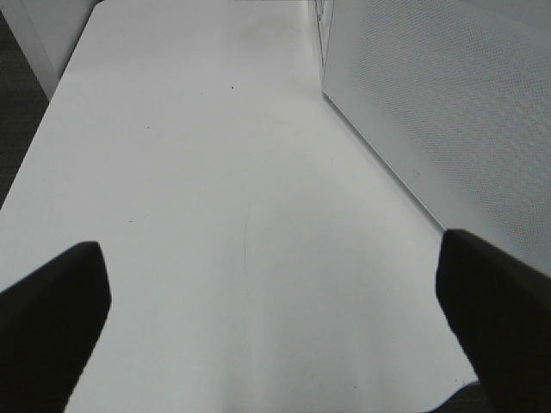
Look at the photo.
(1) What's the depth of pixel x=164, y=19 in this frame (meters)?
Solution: 0.669 m
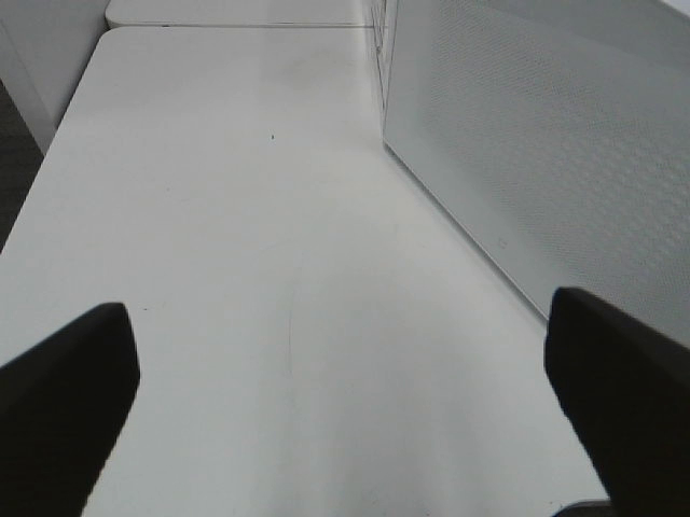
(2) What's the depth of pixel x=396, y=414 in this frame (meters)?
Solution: 0.379 m
